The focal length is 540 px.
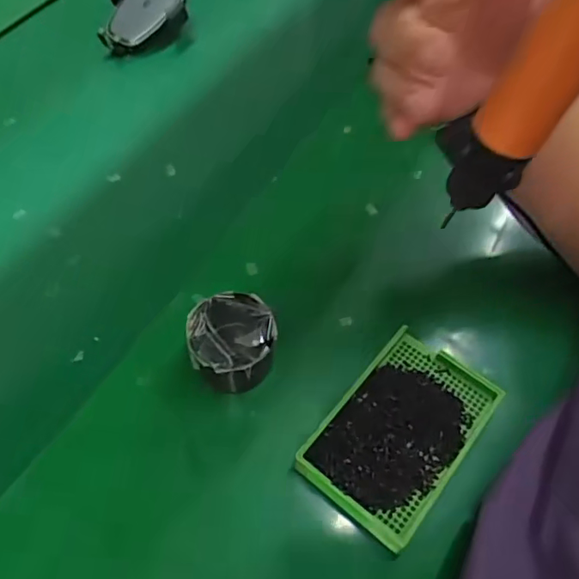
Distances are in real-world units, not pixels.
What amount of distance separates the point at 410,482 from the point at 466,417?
6.7 cm

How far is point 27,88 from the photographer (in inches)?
28.70

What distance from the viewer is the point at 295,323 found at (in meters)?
0.540

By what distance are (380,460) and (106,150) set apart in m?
0.673

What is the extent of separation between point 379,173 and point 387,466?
34.1 centimetres

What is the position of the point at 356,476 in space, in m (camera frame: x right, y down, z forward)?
(0.045, 0.127, 0.368)

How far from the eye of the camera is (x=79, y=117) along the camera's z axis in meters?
0.779

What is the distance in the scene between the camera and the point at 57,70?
69.1 cm

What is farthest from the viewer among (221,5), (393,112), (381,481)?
(221,5)

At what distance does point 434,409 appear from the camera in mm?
401

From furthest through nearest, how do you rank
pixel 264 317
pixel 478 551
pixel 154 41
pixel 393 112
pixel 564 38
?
pixel 154 41
pixel 264 317
pixel 478 551
pixel 393 112
pixel 564 38

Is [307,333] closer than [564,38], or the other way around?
[564,38]

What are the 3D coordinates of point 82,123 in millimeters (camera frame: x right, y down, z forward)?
(-300, -241, 789)

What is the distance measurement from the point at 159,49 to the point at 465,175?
48.2 cm

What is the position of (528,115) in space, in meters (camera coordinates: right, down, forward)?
(0.104, -0.075, 0.235)

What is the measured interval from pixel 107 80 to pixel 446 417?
58.5 cm

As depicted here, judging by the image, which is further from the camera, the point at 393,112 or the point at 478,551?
the point at 478,551

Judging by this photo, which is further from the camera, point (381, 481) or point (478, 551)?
point (381, 481)

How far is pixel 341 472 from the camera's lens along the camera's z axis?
37.0 cm

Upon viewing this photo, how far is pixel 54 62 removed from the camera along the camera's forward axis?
678 millimetres

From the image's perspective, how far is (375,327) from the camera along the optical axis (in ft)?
1.789

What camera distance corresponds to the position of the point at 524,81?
0.740 feet
